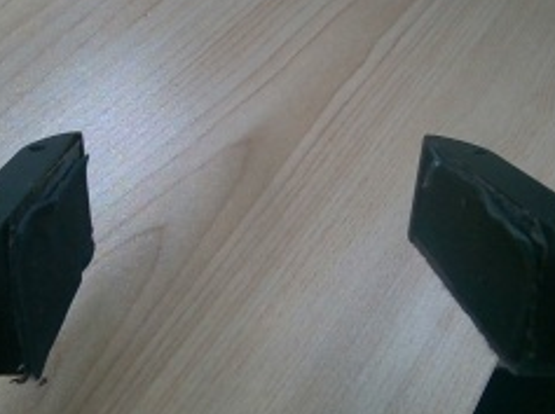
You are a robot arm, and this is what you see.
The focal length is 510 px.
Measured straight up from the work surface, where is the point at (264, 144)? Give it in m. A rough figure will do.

~0.00 meters

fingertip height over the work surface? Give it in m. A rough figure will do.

~0.04 meters

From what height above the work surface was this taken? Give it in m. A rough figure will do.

~0.14 meters

